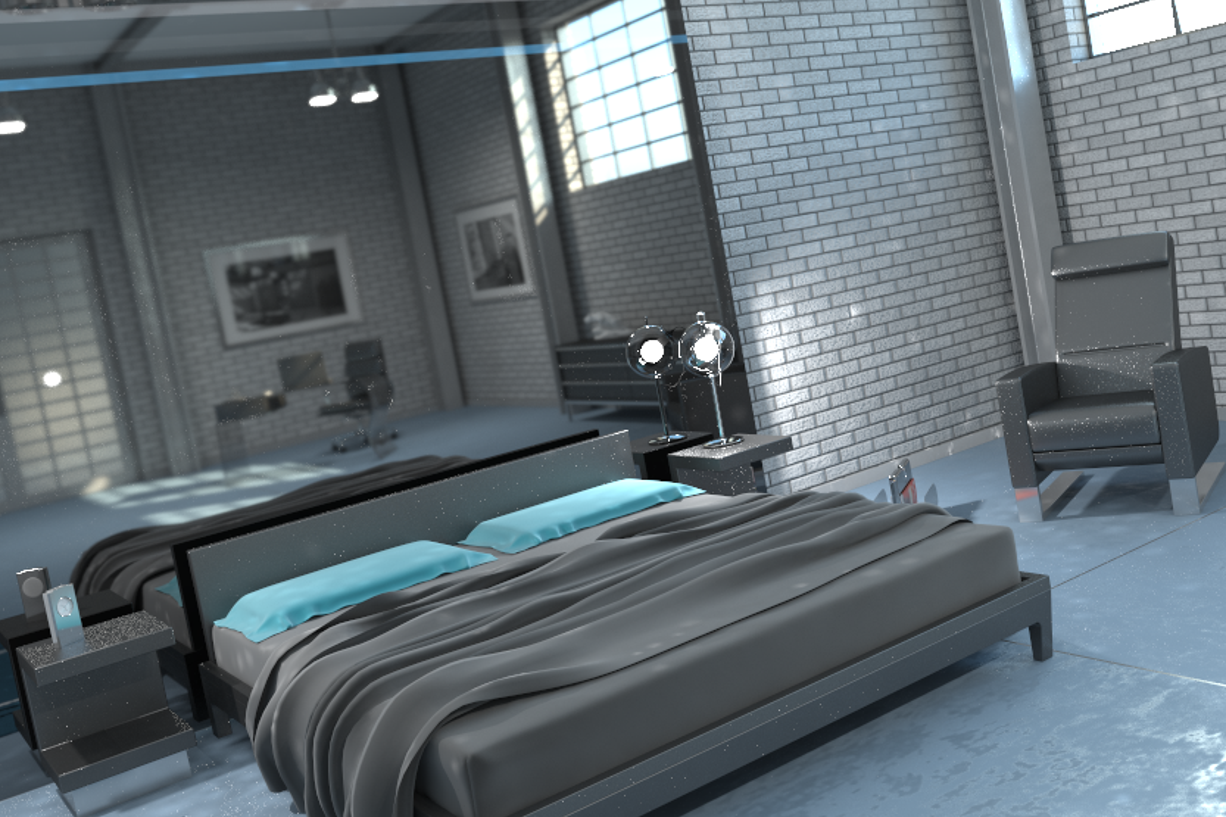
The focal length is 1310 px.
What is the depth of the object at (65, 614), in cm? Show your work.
Opposite edges: (60, 585), (75, 653)
Actual size ≈ 22.5 cm
Apparent size = √((75 − 60)² + (653 − 585)²) = 70 px
Depth = focal length × actual size ÷ apparent size = 1310 × 22.5 ÷ 70 = 421.1 cm
